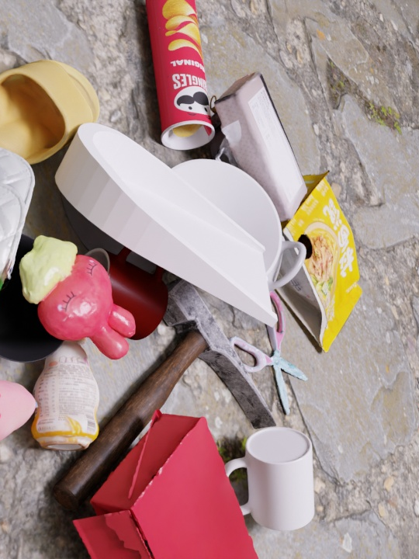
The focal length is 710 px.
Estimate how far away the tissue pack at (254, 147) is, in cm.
93.5
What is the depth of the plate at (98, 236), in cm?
84.3
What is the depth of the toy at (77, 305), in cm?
66.0
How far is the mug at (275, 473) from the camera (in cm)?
81.6
